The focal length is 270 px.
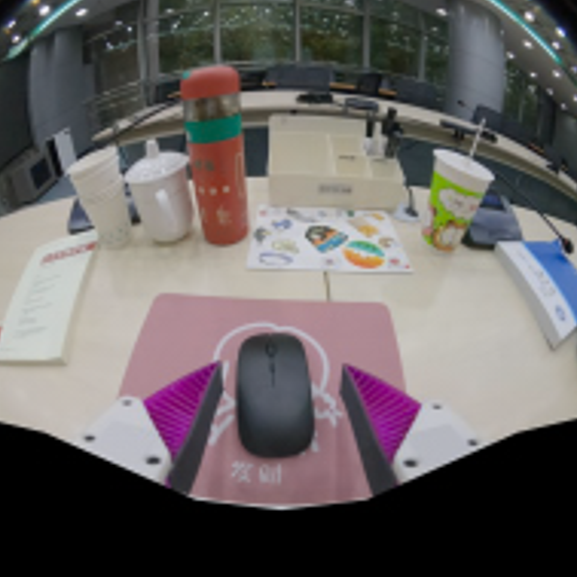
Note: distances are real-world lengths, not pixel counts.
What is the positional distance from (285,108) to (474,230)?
1201 millimetres

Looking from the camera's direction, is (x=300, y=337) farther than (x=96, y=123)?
No

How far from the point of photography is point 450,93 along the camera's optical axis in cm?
254.5

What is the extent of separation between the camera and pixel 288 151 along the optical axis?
1.345 feet

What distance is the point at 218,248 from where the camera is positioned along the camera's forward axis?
0.344 m

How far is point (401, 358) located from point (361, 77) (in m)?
2.766

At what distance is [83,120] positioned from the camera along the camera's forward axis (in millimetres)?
2991

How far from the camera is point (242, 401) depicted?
0.610 ft

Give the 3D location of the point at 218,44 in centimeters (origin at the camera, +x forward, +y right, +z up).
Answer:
(293.7, -117.8, 412.2)

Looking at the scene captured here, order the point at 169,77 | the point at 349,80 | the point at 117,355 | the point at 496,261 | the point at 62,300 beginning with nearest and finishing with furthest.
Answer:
the point at 117,355
the point at 62,300
the point at 496,261
the point at 169,77
the point at 349,80

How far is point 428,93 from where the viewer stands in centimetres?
222.6

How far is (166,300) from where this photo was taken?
0.279m

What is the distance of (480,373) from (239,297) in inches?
10.96

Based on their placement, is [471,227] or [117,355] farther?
[471,227]

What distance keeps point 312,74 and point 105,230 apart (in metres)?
2.673

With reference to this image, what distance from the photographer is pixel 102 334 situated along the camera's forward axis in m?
0.242

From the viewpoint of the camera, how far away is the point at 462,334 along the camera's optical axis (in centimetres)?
25.1

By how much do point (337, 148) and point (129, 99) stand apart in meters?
5.014

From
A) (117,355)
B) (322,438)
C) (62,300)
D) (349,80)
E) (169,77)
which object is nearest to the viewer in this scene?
(322,438)

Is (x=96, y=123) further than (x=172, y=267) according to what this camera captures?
Yes

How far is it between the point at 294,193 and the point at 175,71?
4948mm

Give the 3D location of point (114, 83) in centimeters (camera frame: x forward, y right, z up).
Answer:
(291.1, -320.4, 367.7)

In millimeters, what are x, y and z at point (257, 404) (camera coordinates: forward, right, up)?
(184, -22, -86)
